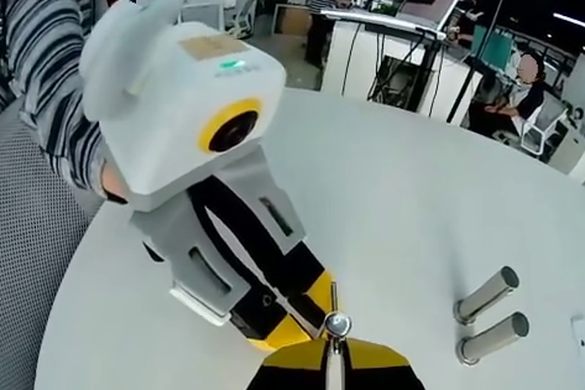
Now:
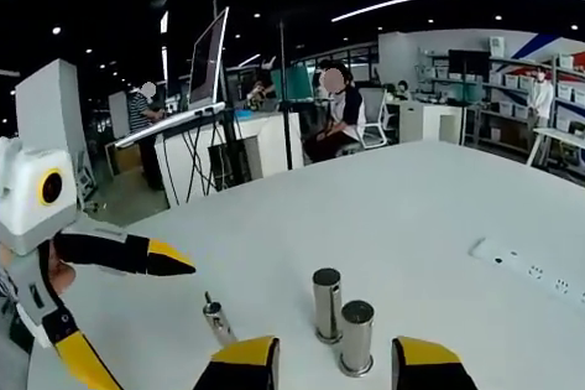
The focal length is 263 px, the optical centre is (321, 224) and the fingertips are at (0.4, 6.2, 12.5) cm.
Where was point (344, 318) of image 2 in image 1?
[511, 322]
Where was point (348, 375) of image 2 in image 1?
[458, 357]
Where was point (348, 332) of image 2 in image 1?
[496, 332]
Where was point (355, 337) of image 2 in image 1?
[495, 338]
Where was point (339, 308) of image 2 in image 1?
[503, 308]
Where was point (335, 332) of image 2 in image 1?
[470, 317]
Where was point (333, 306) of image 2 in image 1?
[493, 300]
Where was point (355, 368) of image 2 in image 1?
[466, 356]
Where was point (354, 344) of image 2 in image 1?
[486, 342]
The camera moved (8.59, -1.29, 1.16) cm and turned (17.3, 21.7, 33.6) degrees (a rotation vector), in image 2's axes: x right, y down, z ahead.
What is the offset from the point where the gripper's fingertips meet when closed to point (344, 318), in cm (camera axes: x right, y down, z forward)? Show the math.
Same point in image 1: (511, 322)
Lens distortion: too large to triangulate
Estimated depth ≈ 14.3 cm
Right of the camera ≈ 1.3 cm
Down from the camera ≈ 5.4 cm
Offset = (right, down, depth) - fingertips = (1.3, 5.4, 14.3) - (0.4, 6.2, 12.5) = (0.9, -0.8, 1.8) cm
Is that point where the fingertips would close? no
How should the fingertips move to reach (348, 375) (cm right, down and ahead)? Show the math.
Same point in image 1: (458, 357)
Lens distortion: too large to triangulate
Estimated depth ≈ 16.8 cm
Right of the camera ≈ 1.9 cm
Down from the camera ≈ 11.0 cm
Offset = (right, down, depth) - fingertips = (1.9, 11.0, 16.8) - (0.4, 6.2, 12.5) = (1.5, 4.8, 4.3) cm
Is that point where the fingertips would close? no
